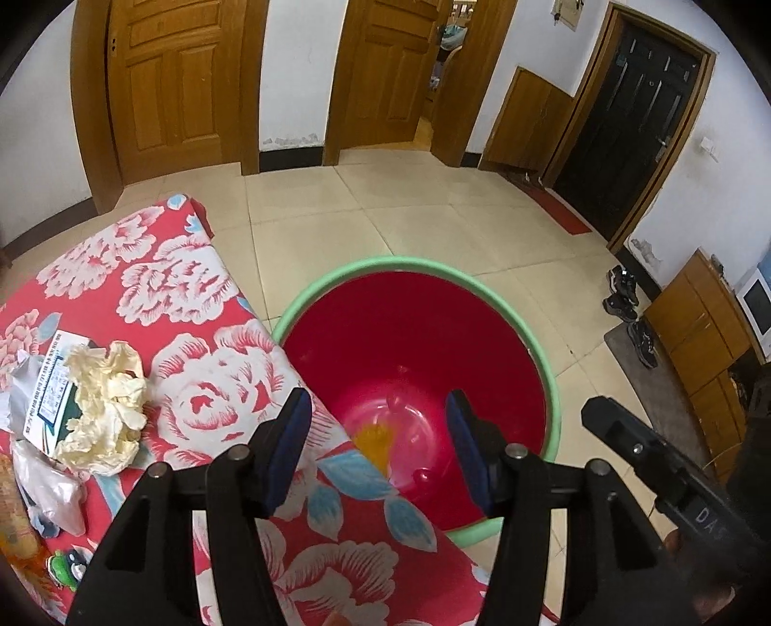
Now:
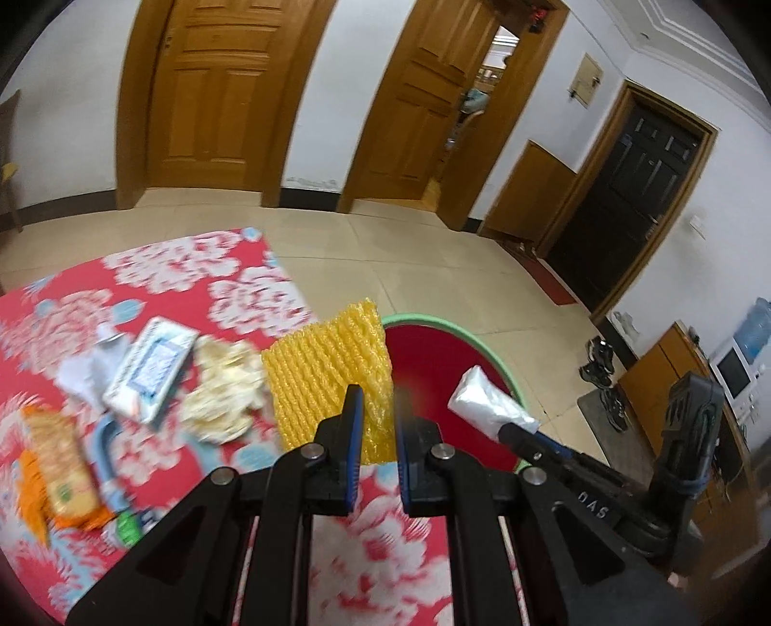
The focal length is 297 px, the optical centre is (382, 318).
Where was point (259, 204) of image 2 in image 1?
[239, 174]
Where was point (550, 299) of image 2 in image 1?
[564, 229]
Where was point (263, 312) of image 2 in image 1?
[171, 293]
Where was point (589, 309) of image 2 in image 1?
[605, 238]
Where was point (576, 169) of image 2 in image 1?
[572, 93]
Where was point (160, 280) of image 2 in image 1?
[79, 282]
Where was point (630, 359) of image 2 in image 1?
[653, 290]
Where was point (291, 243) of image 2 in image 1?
[277, 205]
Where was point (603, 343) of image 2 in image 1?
[624, 273]
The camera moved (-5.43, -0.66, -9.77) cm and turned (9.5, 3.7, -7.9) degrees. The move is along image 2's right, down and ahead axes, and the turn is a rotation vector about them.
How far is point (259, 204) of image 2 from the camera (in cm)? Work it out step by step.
In image 1: (239, 174)
Lens distortion: too large to triangulate
Depth ≈ 149.0 cm
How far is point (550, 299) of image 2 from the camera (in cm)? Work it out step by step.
In image 1: (564, 229)
Lens distortion: too large to triangulate
Depth ≈ 191.1 cm
